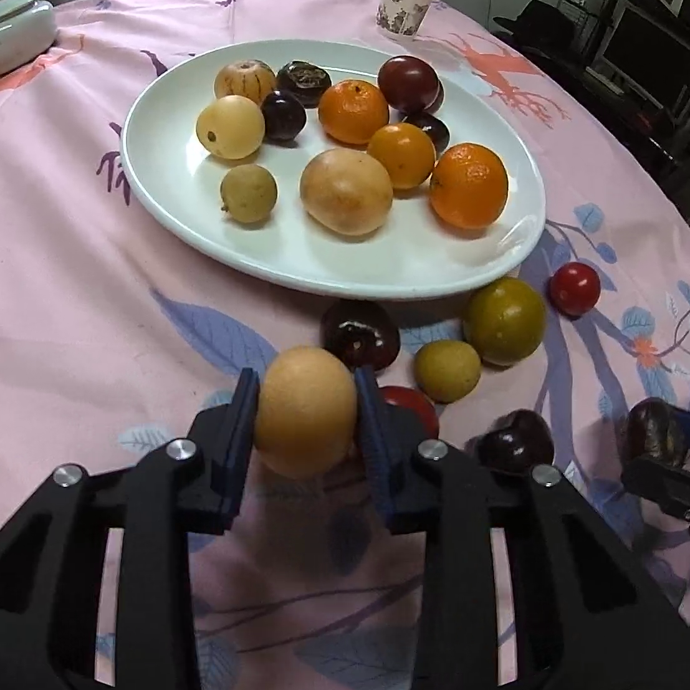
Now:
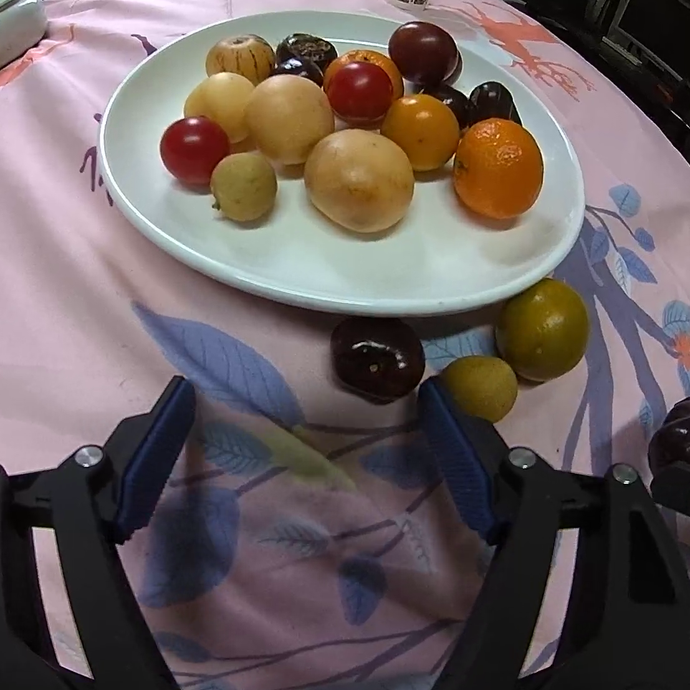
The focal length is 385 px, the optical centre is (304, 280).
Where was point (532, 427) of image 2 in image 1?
[493, 408]
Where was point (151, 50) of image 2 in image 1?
[160, 67]
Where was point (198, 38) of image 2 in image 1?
[207, 60]
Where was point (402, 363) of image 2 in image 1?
[380, 341]
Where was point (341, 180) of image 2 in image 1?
[331, 190]
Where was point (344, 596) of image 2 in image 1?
[332, 548]
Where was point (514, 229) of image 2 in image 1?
[481, 239]
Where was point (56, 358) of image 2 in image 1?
[73, 335]
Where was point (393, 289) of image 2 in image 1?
[374, 284]
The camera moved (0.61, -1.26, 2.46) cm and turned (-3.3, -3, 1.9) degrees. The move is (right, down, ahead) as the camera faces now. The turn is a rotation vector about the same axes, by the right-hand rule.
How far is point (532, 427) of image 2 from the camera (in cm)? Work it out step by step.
Match in image 1: (493, 408)
Lens distortion: too large to triangulate
Depth ≈ 12.2 cm
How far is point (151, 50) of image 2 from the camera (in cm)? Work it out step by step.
Match in image 1: (160, 67)
Lens distortion: too large to triangulate
Depth ≈ 26.1 cm
